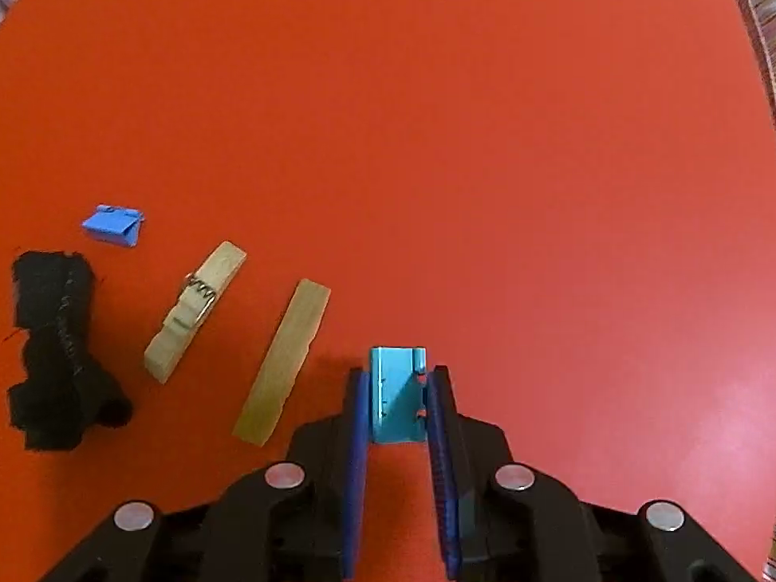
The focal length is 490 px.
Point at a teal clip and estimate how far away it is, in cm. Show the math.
Position in the image: (395, 397)
Opposite edges: (396, 347), (397, 443)
Apparent span = √((397 − 396)² + (443 − 347)²) = 96 px
Physical span ≈ 2.5 cm
Depth = focal length × physical span ÷ apparent span = 490 × 2.5 ÷ 96 = 12.8 cm
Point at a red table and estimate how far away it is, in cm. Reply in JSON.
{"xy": [393, 64], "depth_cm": 20.7}
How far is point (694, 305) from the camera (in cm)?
16.1
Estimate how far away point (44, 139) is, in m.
0.217
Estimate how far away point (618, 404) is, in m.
0.153
